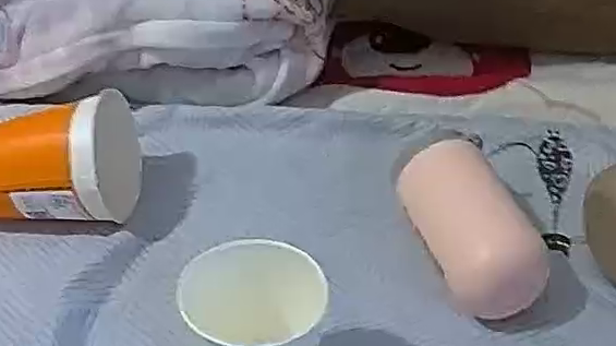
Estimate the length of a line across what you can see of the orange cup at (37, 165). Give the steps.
Physical size ≈ 7.3 cm
Edge pixels: (24, 113), (51, 220)
Size in pixels = √((51 - 24)² + (220 - 113)²) = 110 px
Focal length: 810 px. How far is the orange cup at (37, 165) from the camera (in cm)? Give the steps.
Distance = focal length × physical size / size in pixels = 810 × 7.3 / 110 = 53.8 cm
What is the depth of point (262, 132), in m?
0.583
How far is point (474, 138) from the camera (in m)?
0.561
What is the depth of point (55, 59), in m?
0.586
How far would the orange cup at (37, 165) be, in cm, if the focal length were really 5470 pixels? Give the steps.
Distance = focal length × physical size / size in pixels = 5470 × 7.3 / 110 = 363.0 cm
